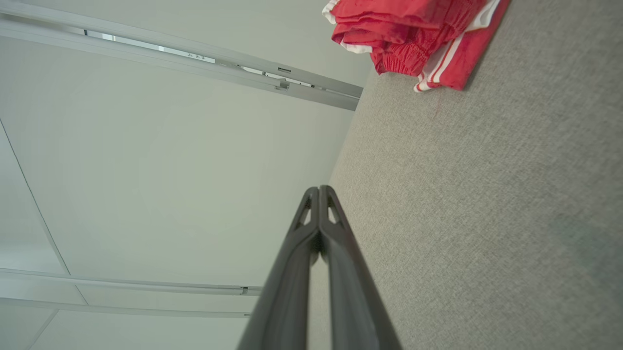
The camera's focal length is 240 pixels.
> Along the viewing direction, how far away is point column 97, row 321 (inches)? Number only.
44.5
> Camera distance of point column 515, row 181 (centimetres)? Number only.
14.2
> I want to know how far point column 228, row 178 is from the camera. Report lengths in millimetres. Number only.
844
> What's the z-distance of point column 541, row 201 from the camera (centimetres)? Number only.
12.8
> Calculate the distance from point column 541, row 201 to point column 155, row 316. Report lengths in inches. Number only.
61.3
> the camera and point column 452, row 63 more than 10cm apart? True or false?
True.
